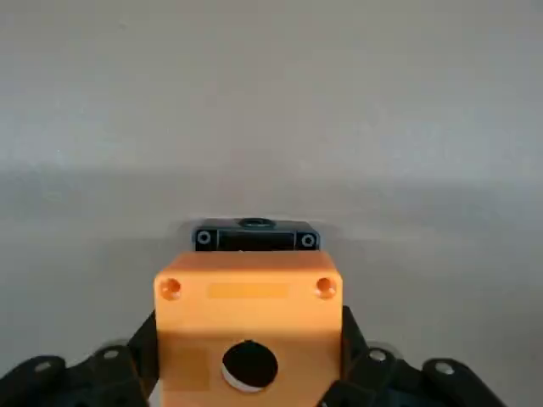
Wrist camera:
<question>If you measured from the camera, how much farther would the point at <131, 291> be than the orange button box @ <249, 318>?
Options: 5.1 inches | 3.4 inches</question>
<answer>3.4 inches</answer>
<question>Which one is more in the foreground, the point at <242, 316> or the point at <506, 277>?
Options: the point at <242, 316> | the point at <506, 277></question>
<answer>the point at <242, 316></answer>
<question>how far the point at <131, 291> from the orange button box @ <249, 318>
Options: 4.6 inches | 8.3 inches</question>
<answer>4.6 inches</answer>
